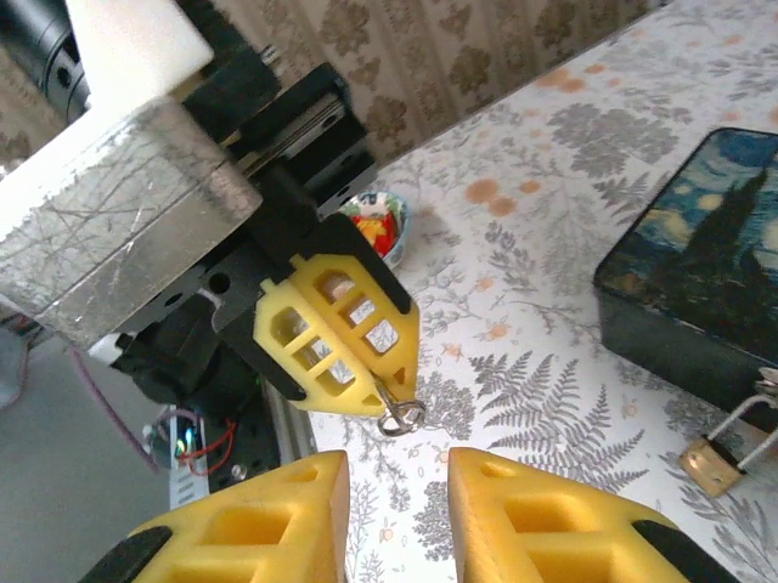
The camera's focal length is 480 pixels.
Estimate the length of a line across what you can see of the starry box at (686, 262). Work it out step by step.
Physical size ≈ 16.8 cm
Edge pixels: (686, 162), (686, 389)
Size in the image = 389 - 162 = 227 px
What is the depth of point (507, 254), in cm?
47.9
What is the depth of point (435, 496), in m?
0.362
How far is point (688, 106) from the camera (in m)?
0.510
